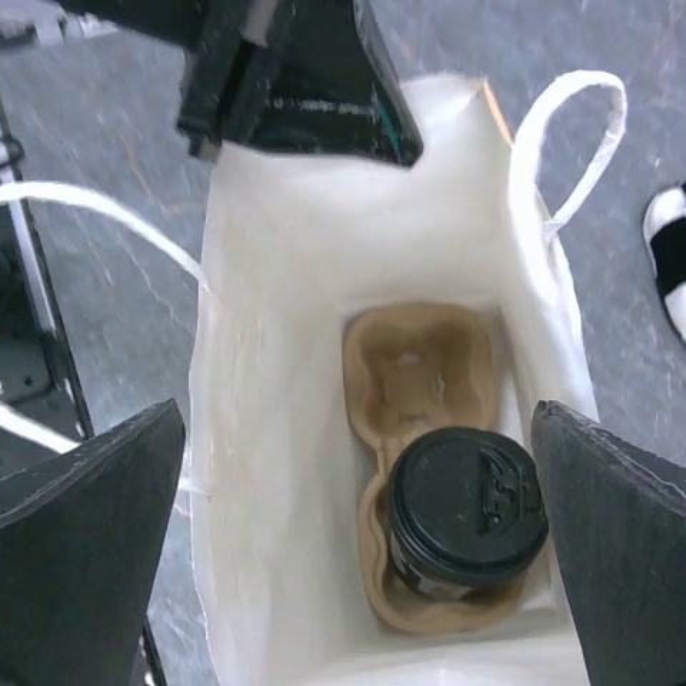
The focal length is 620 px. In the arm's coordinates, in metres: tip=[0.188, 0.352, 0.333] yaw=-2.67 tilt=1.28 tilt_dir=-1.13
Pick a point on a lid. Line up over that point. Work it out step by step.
Lid: pixel (469, 518)
Spot straight below the gripper: (316, 539)
Offset right in the picture ≈ 0.078 m
Offset up in the picture ≈ 0.001 m
Picture right, in the arm's axes = (cos(yaw), sin(yaw)) = (cos(-2.67), sin(-2.67)) = (-0.891, -0.454)
Picture up, in the arm's axes = (-sin(yaw), cos(yaw)) = (0.454, -0.891)
Move = offset right × picture right + offset up × picture up = 0.078 × (-0.891, -0.454) + 0.001 × (0.454, -0.891) = (-0.069, -0.036) m
Target = tip + move = (0.188, 0.352) + (-0.069, -0.036) = (0.119, 0.316) m
Length of the move = √((-0.069)² + (-0.036)²) = 0.078 m
Lined up already (within 0.02 m)? 0.078 ≥ 0.02, so no
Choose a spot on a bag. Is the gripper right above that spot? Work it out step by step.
Bag: pixel (389, 213)
Spot straight below the gripper: (316, 539)
Offset right in the picture ≈ 0.029 m
Offset up in the picture ≈ 0.154 m
Picture right, in the arm's axes = (cos(yaw), sin(yaw)) = (cos(-2.67), sin(-2.67)) = (-0.891, -0.454)
Picture up, in the arm's axes = (-sin(yaw), cos(yaw)) = (0.454, -0.891)
Move = offset right × picture right + offset up × picture up = 0.029 × (-0.891, -0.454) + 0.154 × (0.454, -0.891) = (0.044, -0.150) m
Target = tip + move = (0.188, 0.352) + (0.044, -0.150) = (0.232, 0.202) m
Length of the move = √(0.044² + (-0.150)²) = 0.156 m
Lined up (within 0.02 m)? 0.156 ≥ 0.02, so no
